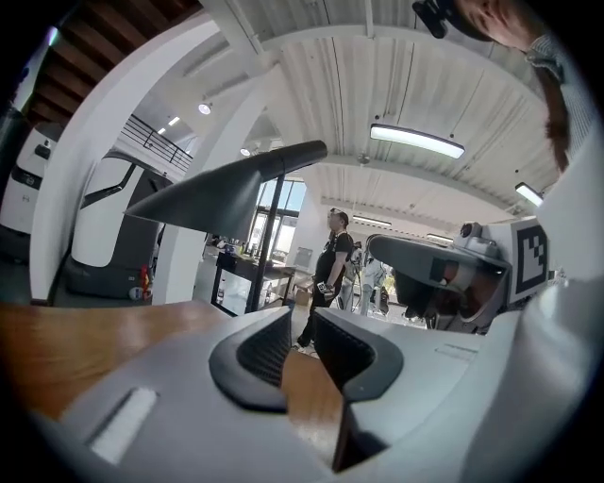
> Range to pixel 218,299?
approx. 1310 millimetres
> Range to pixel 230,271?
approx. 1224 millimetres
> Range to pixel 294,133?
approx. 1796 millimetres
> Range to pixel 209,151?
approx. 765 millimetres
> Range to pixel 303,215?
approx. 5888 millimetres
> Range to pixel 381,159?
approx. 2086 millimetres
